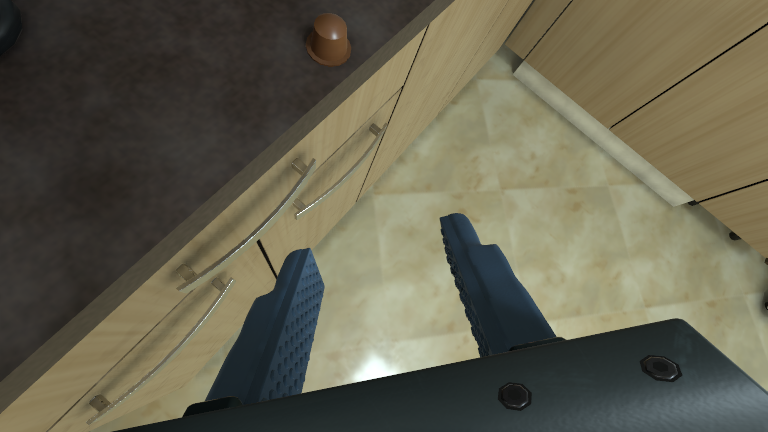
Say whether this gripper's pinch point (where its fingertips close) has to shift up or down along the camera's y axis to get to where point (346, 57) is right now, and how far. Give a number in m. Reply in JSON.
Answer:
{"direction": "up", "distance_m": 0.145}

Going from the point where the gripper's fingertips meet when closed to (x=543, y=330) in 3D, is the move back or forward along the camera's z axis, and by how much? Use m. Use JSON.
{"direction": "back", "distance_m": 0.072}

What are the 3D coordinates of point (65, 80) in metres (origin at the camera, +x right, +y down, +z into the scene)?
(-0.217, -0.092, 0.253)

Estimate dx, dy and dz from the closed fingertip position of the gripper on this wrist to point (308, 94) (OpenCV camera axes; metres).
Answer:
(-0.057, -0.109, 0.136)

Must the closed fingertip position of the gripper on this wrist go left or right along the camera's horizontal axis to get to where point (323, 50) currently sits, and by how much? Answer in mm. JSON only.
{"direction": "left", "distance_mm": 45}

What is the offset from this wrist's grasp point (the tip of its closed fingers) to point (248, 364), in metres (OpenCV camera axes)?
(-0.032, 0.022, -0.059)

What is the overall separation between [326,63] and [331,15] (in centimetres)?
3.5

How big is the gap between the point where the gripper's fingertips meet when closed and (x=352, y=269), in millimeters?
992

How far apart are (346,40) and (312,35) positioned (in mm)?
26

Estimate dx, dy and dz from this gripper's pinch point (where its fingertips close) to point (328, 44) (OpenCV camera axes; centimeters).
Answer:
(-4.1, -14.6, 13.1)

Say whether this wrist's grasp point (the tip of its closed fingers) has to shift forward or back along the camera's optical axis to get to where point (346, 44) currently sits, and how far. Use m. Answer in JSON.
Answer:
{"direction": "forward", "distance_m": 0.145}

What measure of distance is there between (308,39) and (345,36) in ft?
0.114

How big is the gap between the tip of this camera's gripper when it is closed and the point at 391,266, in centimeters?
101.4

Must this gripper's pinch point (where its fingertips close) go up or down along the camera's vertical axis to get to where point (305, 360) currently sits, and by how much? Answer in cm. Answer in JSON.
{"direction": "down", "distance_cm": 3.0}

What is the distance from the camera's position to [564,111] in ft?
4.765

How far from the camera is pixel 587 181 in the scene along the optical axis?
1.408 metres

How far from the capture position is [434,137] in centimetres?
132.5

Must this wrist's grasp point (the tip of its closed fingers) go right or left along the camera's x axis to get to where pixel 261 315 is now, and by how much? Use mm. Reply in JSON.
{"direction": "left", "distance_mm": 35}

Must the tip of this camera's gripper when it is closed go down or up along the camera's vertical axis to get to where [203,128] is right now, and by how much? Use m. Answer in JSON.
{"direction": "up", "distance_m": 0.077}

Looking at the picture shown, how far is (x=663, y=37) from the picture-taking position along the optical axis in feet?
3.456
